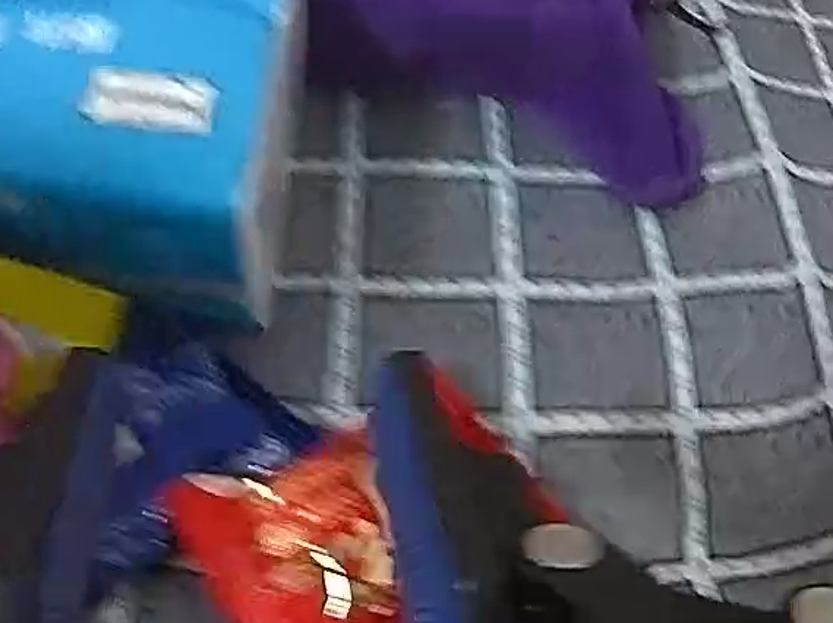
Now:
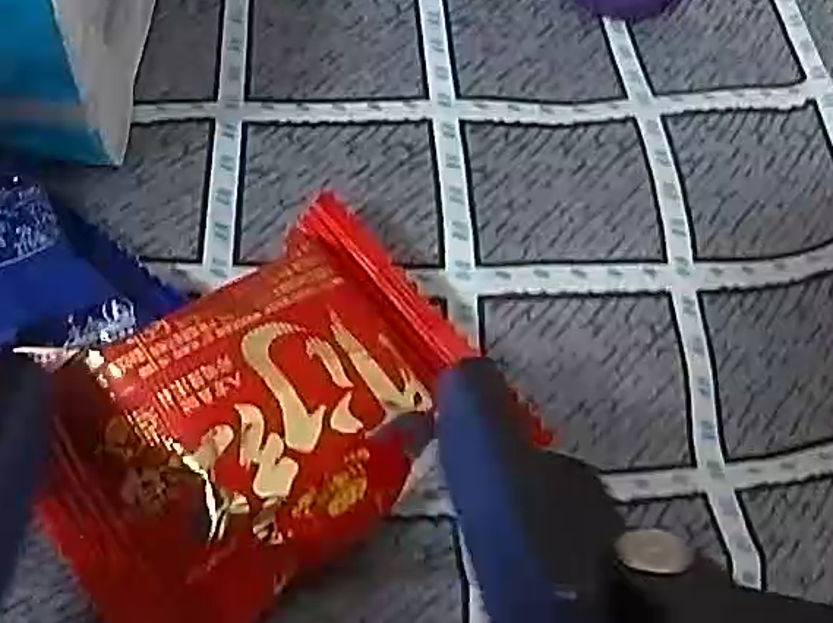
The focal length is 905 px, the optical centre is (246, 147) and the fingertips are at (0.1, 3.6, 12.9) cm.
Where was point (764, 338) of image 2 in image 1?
[745, 468]
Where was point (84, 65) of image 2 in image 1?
[245, 256]
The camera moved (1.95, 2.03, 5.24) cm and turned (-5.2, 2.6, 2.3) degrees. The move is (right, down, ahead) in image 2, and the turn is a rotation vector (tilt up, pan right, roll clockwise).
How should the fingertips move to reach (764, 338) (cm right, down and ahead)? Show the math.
Match in image 1: (745, 468)
Lens distortion: too large to triangulate
Depth by eye ≈ 14.1 cm
Right of the camera ≈ 9.3 cm
Down from the camera ≈ 3.4 cm
Offset = (right, down, depth) - fingertips = (9.3, 3.4, 14.1) - (0.1, 3.6, 12.9) = (9.2, -0.2, 1.2) cm
Between the fingers? no
